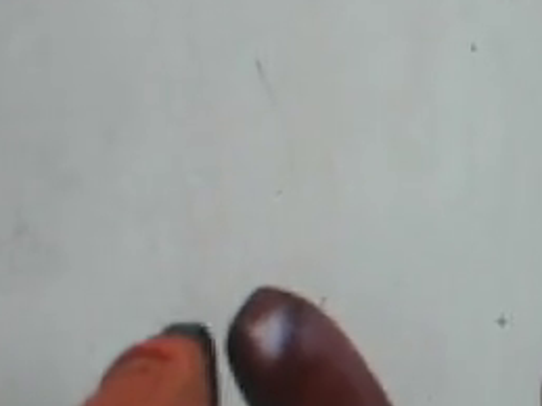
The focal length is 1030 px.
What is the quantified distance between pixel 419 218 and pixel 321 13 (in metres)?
0.066

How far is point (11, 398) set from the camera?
159mm

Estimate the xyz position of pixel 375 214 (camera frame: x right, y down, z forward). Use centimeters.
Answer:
(2.3, 0.3, 23.1)

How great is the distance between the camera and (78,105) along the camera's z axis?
0.160 meters

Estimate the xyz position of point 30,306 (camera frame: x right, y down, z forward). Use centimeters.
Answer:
(-3.5, 1.5, 15.8)

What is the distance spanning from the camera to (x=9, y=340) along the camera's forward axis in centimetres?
15.7

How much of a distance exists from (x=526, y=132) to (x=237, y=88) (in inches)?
5.12

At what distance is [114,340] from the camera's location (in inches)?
6.81

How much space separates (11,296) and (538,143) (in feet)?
0.612

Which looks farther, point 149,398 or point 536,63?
point 536,63

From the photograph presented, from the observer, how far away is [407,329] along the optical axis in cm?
24.9

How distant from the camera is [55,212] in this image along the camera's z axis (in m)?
0.160

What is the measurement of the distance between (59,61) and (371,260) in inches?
3.92

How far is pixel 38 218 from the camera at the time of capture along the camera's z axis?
0.516 feet

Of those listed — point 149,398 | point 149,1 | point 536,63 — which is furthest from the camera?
point 536,63

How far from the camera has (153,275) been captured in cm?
17.8

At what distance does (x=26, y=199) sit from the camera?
6.11 inches

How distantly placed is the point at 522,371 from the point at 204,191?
0.162m

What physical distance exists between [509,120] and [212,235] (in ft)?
0.402

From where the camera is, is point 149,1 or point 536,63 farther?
point 536,63

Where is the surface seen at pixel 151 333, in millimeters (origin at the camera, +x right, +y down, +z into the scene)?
(-20, 22, 180)

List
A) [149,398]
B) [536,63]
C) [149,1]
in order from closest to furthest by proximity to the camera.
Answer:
[149,398]
[149,1]
[536,63]
